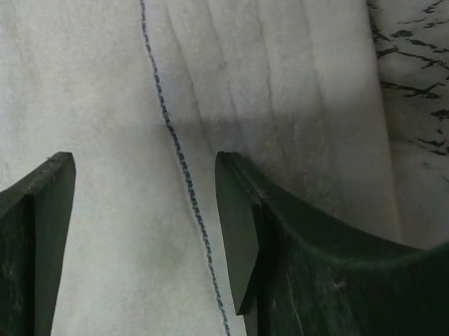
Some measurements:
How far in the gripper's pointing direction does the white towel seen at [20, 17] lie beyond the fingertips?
It's 79 millimetres.

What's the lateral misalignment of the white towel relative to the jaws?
Looks like 60 millimetres left.

